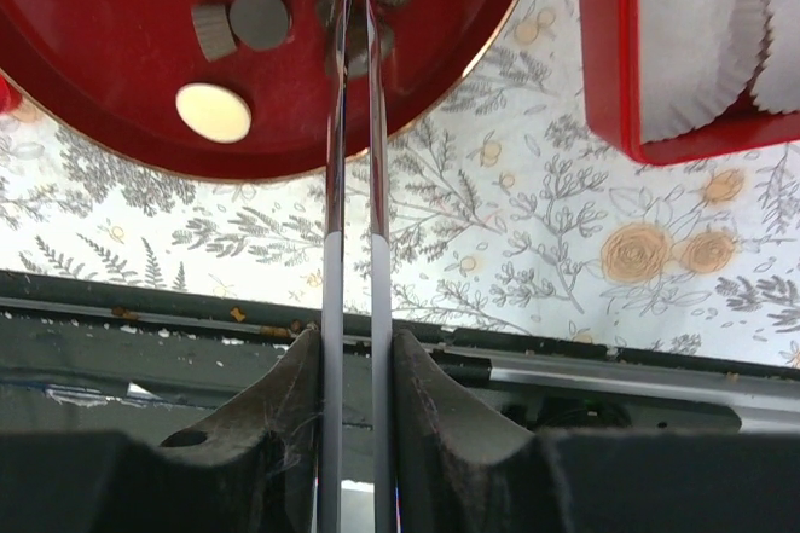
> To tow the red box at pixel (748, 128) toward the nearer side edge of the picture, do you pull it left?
no
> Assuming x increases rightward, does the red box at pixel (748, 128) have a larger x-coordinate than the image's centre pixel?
yes
